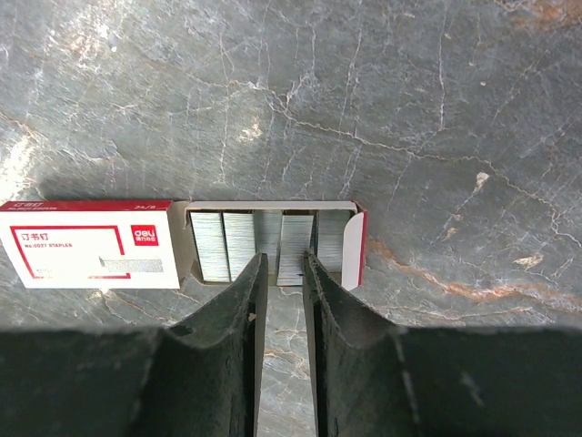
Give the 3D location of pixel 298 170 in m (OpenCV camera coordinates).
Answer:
(0.004, -0.019, 0.138)

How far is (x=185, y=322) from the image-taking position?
3.25 inches

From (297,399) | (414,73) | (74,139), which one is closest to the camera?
(414,73)

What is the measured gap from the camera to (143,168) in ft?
0.47

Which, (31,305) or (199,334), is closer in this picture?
(199,334)

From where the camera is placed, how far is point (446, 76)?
0.12 metres

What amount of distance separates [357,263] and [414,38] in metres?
0.09

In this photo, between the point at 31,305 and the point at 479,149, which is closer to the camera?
the point at 479,149

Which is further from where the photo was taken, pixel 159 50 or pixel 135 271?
pixel 135 271

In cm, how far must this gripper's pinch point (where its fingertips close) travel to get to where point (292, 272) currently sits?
1.6

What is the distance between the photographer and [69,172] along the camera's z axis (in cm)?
14.7

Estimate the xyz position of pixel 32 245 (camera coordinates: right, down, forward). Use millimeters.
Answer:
(-106, 11, 145)

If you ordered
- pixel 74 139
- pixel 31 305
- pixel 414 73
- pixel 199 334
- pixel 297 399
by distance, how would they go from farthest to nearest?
pixel 297 399
pixel 31 305
pixel 74 139
pixel 414 73
pixel 199 334

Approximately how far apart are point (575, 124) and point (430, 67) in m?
0.06

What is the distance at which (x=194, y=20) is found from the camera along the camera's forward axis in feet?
0.37

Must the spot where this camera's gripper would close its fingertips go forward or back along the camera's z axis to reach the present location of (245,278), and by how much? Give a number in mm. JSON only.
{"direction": "back", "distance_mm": 32}

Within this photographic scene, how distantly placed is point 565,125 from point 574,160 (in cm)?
1.5

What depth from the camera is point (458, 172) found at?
13.3 cm

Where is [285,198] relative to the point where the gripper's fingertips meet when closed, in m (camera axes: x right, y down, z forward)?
(0.000, -0.026, -0.004)

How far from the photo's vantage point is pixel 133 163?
142 mm

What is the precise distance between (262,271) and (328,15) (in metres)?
0.09

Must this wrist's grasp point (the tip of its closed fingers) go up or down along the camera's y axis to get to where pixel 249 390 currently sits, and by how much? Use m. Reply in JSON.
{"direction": "down", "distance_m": 0.023}

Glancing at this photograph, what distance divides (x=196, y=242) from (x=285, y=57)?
0.275 feet

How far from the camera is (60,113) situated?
13.4cm

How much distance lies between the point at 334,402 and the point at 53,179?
0.480 ft

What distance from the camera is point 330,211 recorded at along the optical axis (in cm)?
14.6

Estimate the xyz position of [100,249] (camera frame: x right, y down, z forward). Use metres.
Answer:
(-0.078, 0.013, 0.146)
